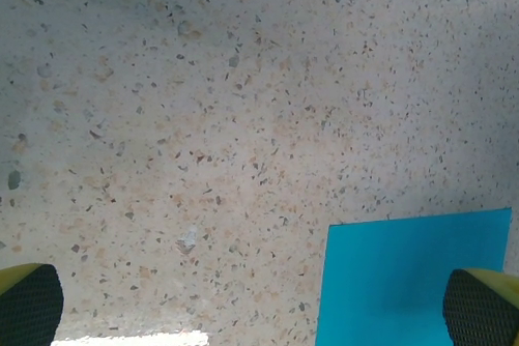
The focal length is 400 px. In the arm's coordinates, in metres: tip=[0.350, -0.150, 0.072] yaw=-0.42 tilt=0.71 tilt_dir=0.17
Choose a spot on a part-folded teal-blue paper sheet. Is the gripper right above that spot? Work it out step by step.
Part-folded teal-blue paper sheet: pixel (383, 335)
Spot straight below the gripper: (151, 219)
Offset right in the image ≈ 0.133 m
Offset up in the image ≈ -0.091 m
Image right, in the arm's axes = (cos(yaw), sin(yaw)) = (cos(-0.42), sin(-0.42)) = (0.913, -0.408)
Image up, in the arm's axes = (-sin(yaw), cos(yaw)) = (0.408, 0.913)
Move = offset right × image right + offset up × image up = 0.133 × (0.913, -0.408) + (-0.091) × (0.408, 0.913) = (0.084, -0.137) m
New position = tip + move = (0.350, -0.150) + (0.084, -0.137) = (0.434, -0.287) m
Distance to move = √(0.084² + (-0.137)²) = 0.161 m
Lined up (within 0.02 m)? 0.161 ≥ 0.02, so no
